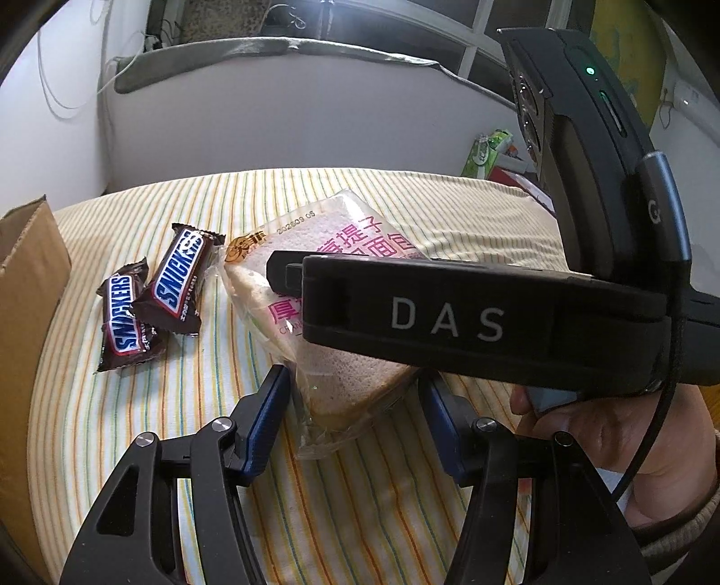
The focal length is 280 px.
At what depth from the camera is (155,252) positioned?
0.506ft

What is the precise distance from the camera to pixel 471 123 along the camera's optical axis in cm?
70.2

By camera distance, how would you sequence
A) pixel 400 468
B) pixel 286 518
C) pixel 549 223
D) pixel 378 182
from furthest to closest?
pixel 549 223
pixel 378 182
pixel 400 468
pixel 286 518

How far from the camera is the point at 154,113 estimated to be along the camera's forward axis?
0.40 m

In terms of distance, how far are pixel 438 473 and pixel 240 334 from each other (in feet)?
0.37

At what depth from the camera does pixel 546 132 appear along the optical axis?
62 millimetres

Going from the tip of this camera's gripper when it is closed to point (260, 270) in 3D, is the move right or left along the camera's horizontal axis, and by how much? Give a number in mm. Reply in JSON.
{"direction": "left", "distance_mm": 39}

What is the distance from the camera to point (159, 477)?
49mm

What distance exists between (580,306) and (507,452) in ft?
0.15

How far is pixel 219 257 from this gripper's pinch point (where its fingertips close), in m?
0.11

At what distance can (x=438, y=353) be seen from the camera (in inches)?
1.89

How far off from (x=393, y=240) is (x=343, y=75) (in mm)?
634

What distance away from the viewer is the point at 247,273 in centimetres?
11.2

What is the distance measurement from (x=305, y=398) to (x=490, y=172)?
0.92m

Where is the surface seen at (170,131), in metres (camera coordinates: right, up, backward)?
(-0.429, 0.391, -0.449)

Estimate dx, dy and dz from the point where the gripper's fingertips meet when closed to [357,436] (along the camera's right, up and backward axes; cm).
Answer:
(0.1, -2.1, 2.7)

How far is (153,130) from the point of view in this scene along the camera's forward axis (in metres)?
0.42

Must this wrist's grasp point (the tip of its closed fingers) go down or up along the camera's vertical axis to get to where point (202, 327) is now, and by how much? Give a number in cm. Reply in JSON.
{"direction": "up", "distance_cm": 2.0}

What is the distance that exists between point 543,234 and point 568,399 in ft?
1.01

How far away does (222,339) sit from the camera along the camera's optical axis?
0.411 feet

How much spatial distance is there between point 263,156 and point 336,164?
200 mm

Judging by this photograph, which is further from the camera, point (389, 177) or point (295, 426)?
point (389, 177)

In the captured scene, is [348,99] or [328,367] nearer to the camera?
[328,367]

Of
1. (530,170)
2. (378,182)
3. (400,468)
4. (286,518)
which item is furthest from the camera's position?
(530,170)

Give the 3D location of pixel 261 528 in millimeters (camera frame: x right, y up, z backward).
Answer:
(-35, -85, -72)

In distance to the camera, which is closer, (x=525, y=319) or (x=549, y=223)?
(x=525, y=319)

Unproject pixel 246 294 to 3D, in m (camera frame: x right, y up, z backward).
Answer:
(-0.044, 0.002, -0.107)
